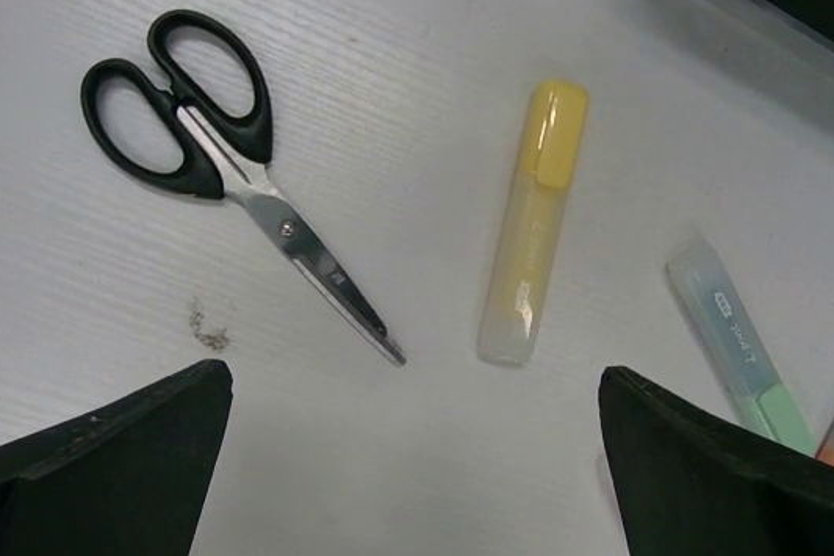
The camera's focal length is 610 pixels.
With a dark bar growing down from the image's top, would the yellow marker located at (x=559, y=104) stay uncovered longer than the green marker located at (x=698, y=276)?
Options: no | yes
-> no
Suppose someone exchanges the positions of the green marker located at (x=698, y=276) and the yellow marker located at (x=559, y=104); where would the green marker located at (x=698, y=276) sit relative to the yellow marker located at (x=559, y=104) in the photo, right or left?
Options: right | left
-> left
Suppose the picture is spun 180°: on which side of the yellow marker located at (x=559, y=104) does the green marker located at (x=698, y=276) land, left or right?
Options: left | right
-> left
